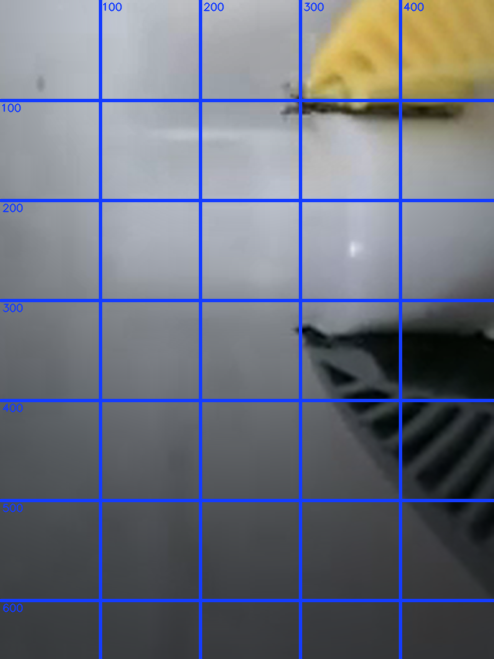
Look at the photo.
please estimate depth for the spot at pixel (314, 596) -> Around 6.5 inches.
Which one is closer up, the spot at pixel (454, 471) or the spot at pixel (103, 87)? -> The spot at pixel (454, 471).
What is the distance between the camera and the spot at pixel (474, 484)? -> Around 4.3 inches.
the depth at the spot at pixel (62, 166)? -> Around 5.6 inches.
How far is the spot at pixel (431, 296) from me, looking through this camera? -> Around 4.8 inches.
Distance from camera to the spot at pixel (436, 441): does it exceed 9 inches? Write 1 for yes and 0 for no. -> 0
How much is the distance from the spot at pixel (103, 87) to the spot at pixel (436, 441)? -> Around 2.4 inches.
